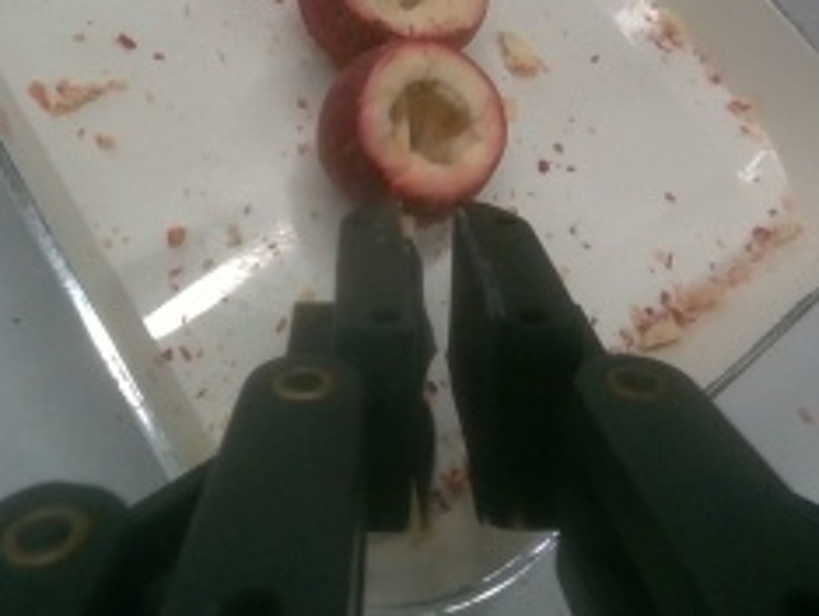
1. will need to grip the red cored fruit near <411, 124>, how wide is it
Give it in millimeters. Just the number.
28
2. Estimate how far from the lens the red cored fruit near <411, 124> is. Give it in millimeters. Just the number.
113
